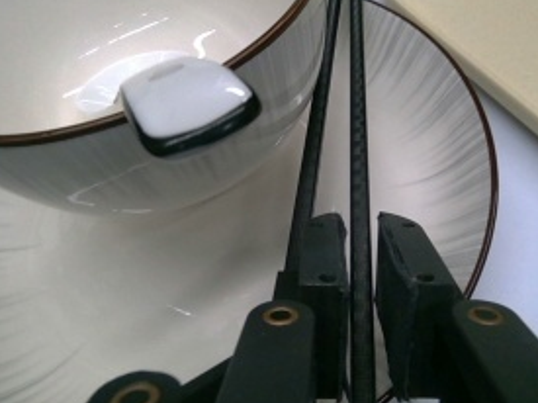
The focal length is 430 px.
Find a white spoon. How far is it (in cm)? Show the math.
Location: (184, 102)
Opposite edges: (133, 126), (239, 79)
Apparent size = sqrt((239 - 133)^2 + (126 - 79)^2) = 116 px
Real size ≈ 1.6 cm
Distance from the camera = focal length * real size / apparent size = 430 * 1.6 / 116 = 5.9 cm
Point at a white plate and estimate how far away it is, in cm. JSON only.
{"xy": [409, 157], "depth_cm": 14.7}
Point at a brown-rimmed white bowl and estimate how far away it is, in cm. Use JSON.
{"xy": [26, 49], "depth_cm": 13.4}
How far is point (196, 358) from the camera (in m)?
0.12
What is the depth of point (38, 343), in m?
0.13
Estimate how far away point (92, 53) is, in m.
0.15
